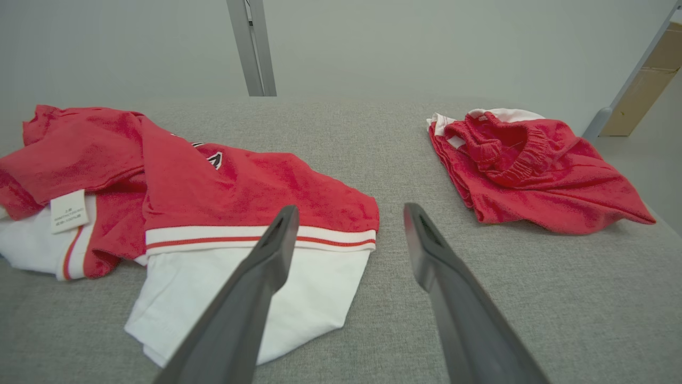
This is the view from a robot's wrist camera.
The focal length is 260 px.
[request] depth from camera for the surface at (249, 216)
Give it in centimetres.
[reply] Approx. 19.7 centimetres.
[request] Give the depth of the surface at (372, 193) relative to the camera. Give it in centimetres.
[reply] Approx. 24.3 centimetres.
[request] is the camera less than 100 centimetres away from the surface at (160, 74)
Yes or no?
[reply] Yes.
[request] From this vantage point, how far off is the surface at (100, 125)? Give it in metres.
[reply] Approx. 0.241 metres.
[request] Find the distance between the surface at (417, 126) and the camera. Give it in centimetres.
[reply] Approx. 34.0 centimetres.
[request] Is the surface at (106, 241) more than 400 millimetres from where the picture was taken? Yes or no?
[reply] No.
